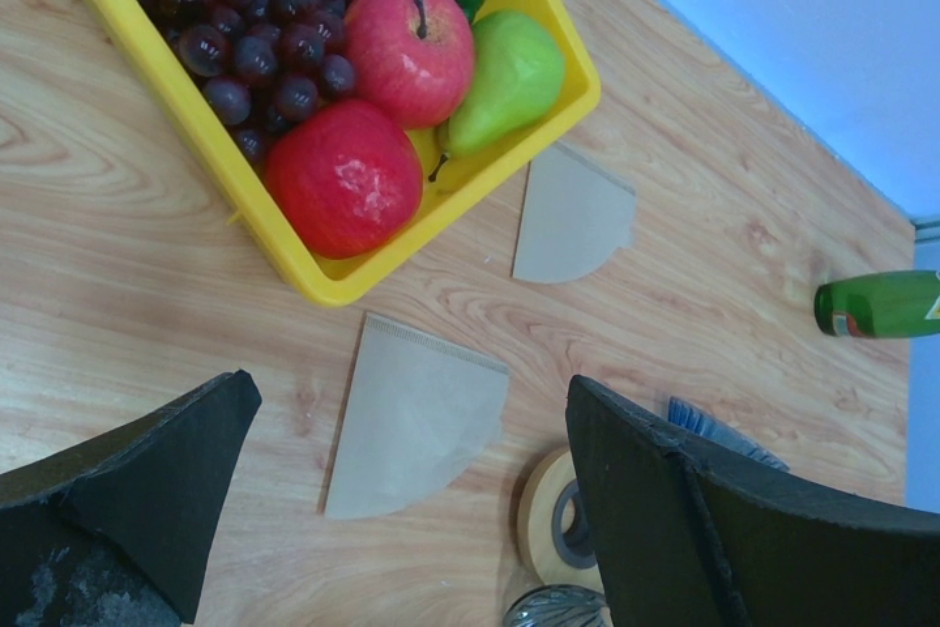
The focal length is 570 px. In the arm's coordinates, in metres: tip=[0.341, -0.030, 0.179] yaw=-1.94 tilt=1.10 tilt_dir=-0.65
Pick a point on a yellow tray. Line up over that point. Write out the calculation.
Yellow tray: at (334, 281)
Spot straight below the gripper: (246, 389)
Gap right in the picture ≈ 0.024 m
Gap up in the picture ≈ 0.050 m
Picture right, in the arm's axes = (cos(yaw), sin(yaw)) = (cos(-1.94), sin(-1.94)) = (-0.361, -0.933)
Picture up, in the arm's axes = (-sin(yaw), cos(yaw)) = (0.933, -0.361)
Move = gap right × picture right + gap up × picture up = 0.024 × (-0.361, -0.933) + 0.050 × (0.933, -0.361) = (0.038, -0.040) m
Target = tip + move = (0.341, -0.030) + (0.038, -0.040) = (0.379, -0.070) m
Length of the move = √(0.038² + (-0.040)²) = 0.055 m
Lined up to begin with (within 0.02 m)? 0.055 ≥ 0.02, so no
